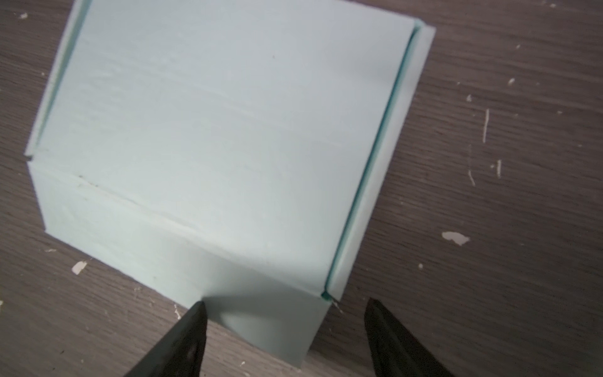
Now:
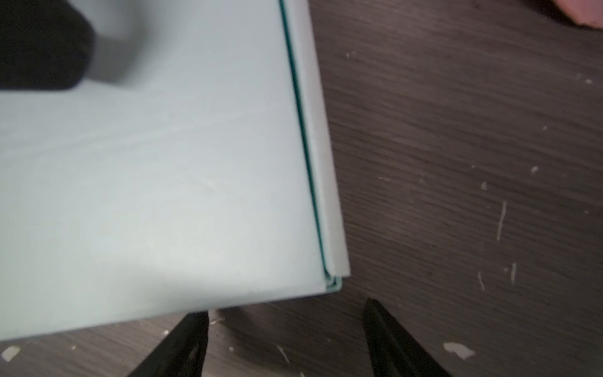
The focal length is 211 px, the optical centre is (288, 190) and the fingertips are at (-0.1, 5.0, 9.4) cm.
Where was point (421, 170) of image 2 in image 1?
[414, 90]
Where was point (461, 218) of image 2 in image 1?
[451, 126]
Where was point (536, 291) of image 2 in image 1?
[520, 182]
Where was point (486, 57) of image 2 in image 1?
out of view
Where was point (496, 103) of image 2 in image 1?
[475, 30]
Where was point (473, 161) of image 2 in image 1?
[458, 79]
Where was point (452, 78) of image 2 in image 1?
[436, 13]
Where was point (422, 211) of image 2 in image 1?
[417, 123]
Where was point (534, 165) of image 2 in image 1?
[510, 77]
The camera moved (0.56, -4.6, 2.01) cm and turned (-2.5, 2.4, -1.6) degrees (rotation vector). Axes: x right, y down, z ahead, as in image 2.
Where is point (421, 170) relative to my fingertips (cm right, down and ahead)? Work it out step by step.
Same point in image 1: (414, 90)
Lens distortion: small
With the camera's turn undone = (414, 90) rotated by (2.5, -2.4, 1.6) degrees = (408, 85)
Shift in y = 85 − 170 = -85 px
Pixels from centre = 85 − 190 = -105 px
Depth = (focal length × move down − pixels from centre × move ahead) / shift = (211 × (-4.6) − (-105) × 2.01) / (-85) = (-970.6 − (-211.05)) / (-85) = -759.55 / (-85) = 8.9 cm
Right of the camera = (x − centre x) × depth / focal length = (421 − 288) × 8.9 / 211 = 5.6 cm
Down from the camera = (y − centre y) × depth / focal length = (170 − 190) × 8.9 / 211 = -0.8 cm
From the fingertips = (right, down, depth) − fingertips = (5.6, -0.8, 8.9) − (-0.1, 5.0, 9.4) = (5.7, -5.8, -0.5) cm
Between the fingers? no
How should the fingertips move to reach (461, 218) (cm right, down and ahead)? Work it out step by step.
Same point in image 1: (451, 126)
Lens distortion: small
With the camera's turn undone = (451, 126) rotated by (2.5, -2.4, 1.6) degrees = (441, 122)
Shift in y = 122 − 218 = -96 px
Pixels from centre = 122 − 190 = -68 px
Depth = (focal length × move down − pixels from centre × move ahead) / shift = (211 × (-4.6) − (-68) × 2.01) / (-96) = (-970.6 − (-136.68)) / (-96) = -833.92 / (-96) = 8.7 cm
Right of the camera = (x − centre x) × depth / focal length = (461 − 288) × 8.7 / 211 = 7.1 cm
Down from the camera = (y − centre y) × depth / focal length = (218 − 190) × 8.7 / 211 = 1.2 cm
From the fingertips = (right, down, depth) − fingertips = (7.1, 1.2, 8.7) − (-0.1, 5.0, 9.4) = (7.2, -3.8, -0.7) cm
Between the fingers? no
